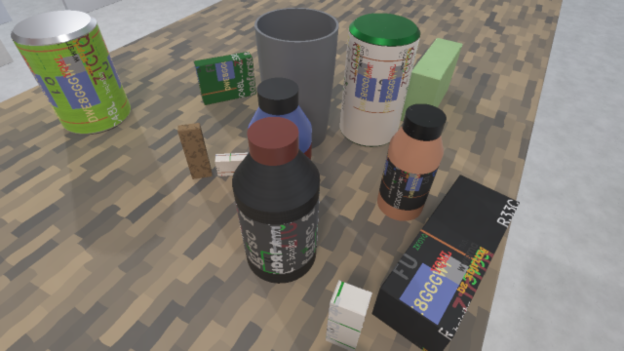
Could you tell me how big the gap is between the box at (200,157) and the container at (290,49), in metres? 0.07
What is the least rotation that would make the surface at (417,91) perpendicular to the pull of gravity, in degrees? 90
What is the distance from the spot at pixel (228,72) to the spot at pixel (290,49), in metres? 0.15
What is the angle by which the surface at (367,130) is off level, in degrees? 90
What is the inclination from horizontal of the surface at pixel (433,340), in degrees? 90
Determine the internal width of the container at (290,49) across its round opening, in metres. 0.07
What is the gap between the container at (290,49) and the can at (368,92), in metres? 0.01
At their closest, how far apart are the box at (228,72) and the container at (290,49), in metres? 0.06
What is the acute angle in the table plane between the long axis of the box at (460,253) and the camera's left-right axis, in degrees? 52
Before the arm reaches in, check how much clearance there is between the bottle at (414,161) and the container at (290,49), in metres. 0.09
